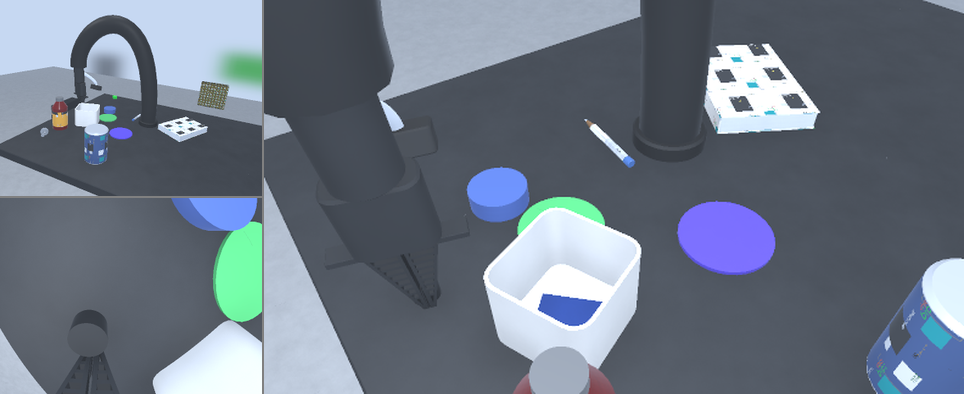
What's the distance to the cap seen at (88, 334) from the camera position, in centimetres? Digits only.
9.7
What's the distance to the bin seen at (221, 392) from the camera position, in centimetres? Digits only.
9.0
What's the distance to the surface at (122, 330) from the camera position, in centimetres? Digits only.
12.2
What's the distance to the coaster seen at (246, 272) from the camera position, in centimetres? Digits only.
11.9
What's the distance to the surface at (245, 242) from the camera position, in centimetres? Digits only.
11.1
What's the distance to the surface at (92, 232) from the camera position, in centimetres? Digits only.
9.8
